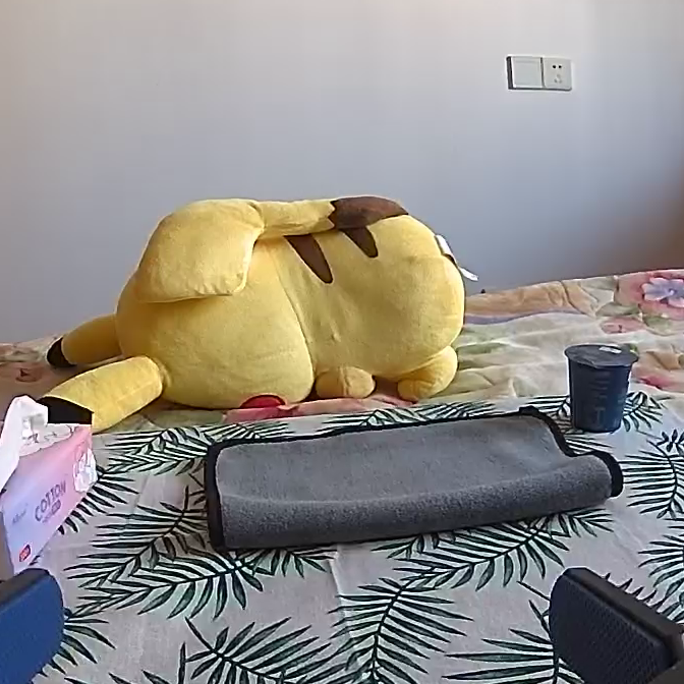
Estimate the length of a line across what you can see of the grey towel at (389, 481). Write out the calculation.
True span ≈ 28.9 cm
Edge pixels: (208, 501), (610, 458)
Apparent span = √((610 - 208)² + (501 - 458)²) = 404 px
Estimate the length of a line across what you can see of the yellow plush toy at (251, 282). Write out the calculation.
True span ≈ 21.3 cm
Edge pixels: (244, 201), (262, 394)
Apparent span = √((262 - 244)² + (394 - 201)²) = 194 px
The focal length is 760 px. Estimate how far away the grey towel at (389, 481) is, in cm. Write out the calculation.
Distance = focal length · true span / apparent span = 760 · 28.9 / 404 = 54.4 cm
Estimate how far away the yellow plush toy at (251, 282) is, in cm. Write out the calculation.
Distance = focal length · true span / apparent span = 760 · 21.3 / 194 = 83.4 cm
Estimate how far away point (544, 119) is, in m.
1.76
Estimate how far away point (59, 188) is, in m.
1.72
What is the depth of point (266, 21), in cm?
163.4
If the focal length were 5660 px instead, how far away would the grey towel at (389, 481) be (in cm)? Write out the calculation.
Distance = focal length · true span / apparent span = 5660 · 28.9 / 404 = 404.9 cm
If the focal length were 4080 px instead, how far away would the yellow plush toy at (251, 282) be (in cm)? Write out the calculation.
Distance = focal length · true span / apparent span = 4080 · 21.3 / 194 = 448.0 cm
